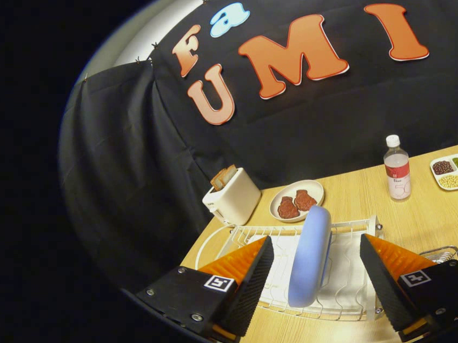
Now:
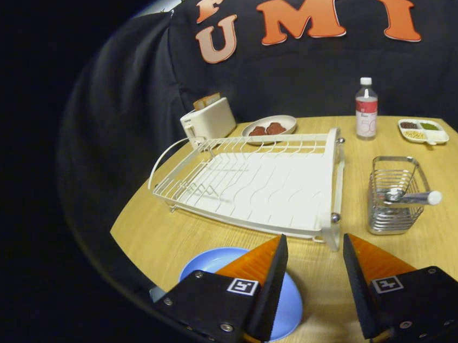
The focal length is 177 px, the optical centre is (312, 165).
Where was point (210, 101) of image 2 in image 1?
[227, 176]
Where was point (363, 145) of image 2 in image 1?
[399, 207]
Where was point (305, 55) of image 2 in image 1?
[312, 104]
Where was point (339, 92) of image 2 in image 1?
[360, 139]
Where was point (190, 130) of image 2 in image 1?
[217, 212]
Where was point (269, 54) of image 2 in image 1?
[272, 109]
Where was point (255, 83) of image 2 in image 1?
[268, 143]
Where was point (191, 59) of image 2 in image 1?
[192, 118]
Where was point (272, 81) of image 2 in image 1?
[286, 138]
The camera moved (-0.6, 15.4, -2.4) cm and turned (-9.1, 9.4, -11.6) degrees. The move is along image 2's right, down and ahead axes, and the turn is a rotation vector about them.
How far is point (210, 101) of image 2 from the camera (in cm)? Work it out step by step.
Same point in image 1: (227, 176)
Lens distortion: too large to triangulate
Depth ≈ 52.0 cm
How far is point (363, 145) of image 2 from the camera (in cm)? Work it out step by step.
Same point in image 1: (399, 207)
Lens distortion: too large to triangulate
Depth ≈ 46.1 cm
